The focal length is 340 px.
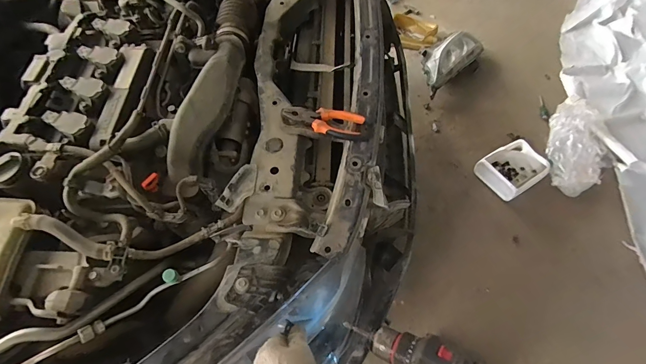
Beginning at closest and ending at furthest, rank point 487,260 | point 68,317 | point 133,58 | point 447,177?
point 68,317, point 133,58, point 487,260, point 447,177

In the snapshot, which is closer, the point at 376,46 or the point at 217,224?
the point at 217,224

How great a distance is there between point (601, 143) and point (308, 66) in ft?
5.11

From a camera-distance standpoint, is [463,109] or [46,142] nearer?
[46,142]

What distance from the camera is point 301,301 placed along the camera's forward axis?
0.51m

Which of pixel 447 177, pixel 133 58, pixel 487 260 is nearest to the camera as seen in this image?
pixel 133 58

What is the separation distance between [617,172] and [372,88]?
1490mm

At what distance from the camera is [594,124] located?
1648 millimetres

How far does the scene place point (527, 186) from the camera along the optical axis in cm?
152.5

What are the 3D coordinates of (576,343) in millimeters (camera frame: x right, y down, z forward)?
(898, 572, 1206)

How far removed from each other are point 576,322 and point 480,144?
0.83 metres

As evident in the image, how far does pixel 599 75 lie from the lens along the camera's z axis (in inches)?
76.70

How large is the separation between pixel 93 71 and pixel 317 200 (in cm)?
50.1

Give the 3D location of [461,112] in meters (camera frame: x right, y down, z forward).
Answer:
(0.712, -0.359, 1.755)

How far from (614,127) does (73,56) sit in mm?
2250

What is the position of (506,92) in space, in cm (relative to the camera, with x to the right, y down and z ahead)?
(99.2, -48.6, 184.4)

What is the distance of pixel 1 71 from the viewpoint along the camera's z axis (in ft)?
2.38

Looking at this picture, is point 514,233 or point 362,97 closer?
point 362,97

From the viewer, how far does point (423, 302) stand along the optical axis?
128.3cm

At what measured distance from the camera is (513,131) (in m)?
1.71

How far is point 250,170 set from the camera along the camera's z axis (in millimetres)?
574

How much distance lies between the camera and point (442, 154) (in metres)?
1.66

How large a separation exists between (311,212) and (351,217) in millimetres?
69
